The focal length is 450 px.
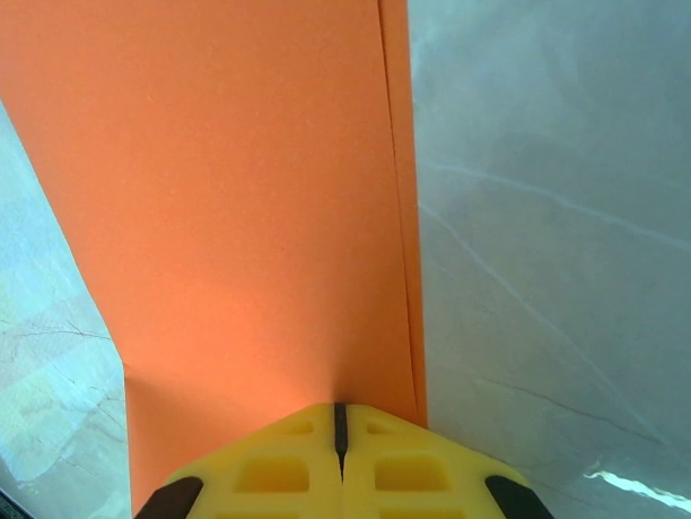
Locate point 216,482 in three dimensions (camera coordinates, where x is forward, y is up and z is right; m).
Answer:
(0.062, -0.032, -0.018)

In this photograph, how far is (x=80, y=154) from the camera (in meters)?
0.099

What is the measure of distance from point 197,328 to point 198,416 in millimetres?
34

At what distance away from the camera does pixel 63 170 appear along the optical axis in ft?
0.348

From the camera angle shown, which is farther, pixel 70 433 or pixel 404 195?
pixel 70 433

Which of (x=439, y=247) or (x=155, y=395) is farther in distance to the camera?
(x=155, y=395)

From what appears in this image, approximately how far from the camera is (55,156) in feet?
0.346

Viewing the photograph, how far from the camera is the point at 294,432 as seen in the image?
7.7 cm

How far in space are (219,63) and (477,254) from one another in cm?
4.8

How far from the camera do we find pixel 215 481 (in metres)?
0.062

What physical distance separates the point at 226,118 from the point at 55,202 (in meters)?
0.072

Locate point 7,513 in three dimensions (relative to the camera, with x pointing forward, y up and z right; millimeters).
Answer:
(397, -234, -311)

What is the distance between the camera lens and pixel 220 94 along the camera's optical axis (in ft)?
0.232

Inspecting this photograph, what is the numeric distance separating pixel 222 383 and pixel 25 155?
3.12 inches

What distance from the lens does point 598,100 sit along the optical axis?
47mm

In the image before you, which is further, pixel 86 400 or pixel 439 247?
pixel 86 400

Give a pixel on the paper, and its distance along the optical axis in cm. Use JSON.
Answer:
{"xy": [241, 214], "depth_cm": 8.0}

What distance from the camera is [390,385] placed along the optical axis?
3.17 inches
